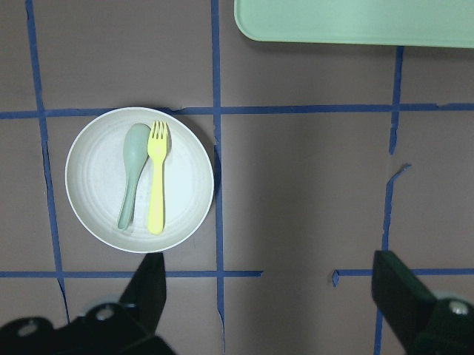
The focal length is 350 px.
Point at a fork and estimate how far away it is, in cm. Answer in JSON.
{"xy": [157, 148], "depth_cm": 46.1}
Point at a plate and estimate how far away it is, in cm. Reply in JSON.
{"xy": [94, 163], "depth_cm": 48.4}
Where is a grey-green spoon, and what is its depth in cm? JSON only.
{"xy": [135, 154], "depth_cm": 46.6}
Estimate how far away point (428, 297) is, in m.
0.108
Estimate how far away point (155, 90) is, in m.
0.467
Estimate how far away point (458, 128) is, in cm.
46.8
